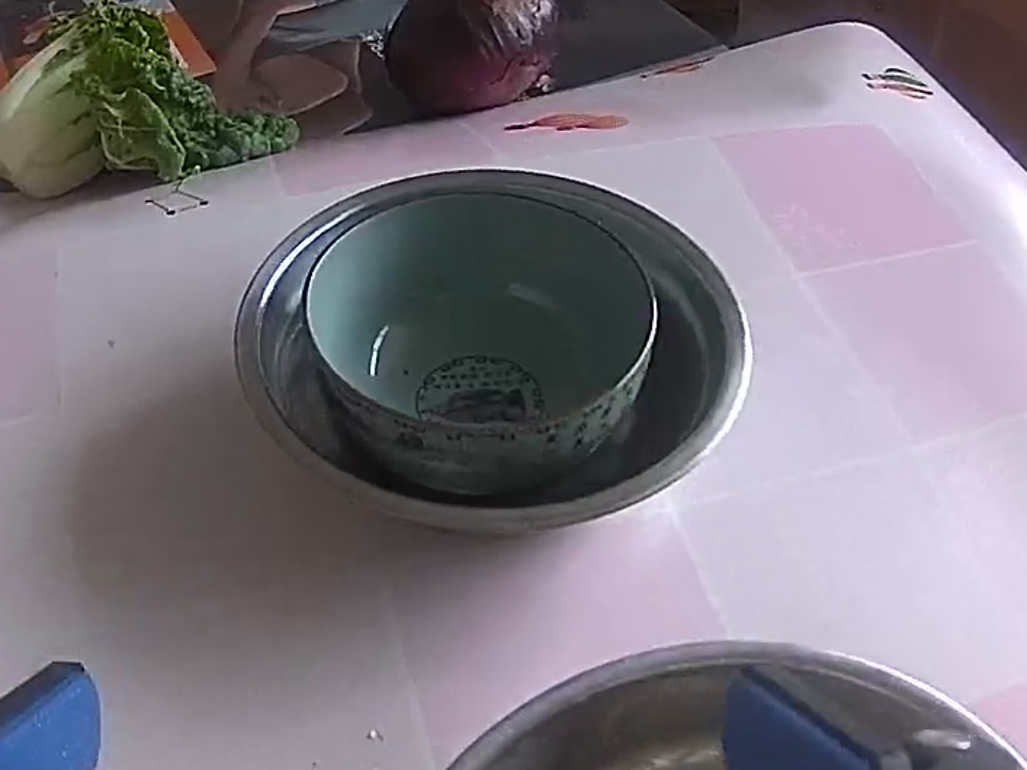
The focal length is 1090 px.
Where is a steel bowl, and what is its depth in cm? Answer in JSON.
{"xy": [695, 381], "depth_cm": 34.5}
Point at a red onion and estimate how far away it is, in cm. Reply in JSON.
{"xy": [477, 39], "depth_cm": 54.3}
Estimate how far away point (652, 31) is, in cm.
68.2
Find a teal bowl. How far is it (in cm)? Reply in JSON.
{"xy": [477, 334], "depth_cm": 38.7}
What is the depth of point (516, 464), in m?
0.316
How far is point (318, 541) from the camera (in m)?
0.356
